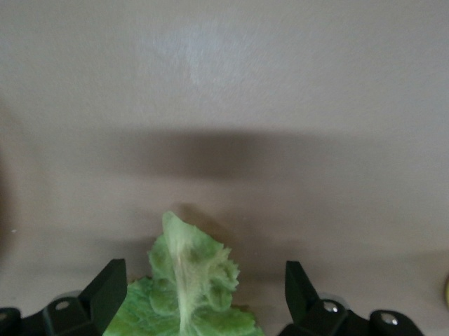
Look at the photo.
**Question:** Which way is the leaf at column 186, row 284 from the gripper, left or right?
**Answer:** left

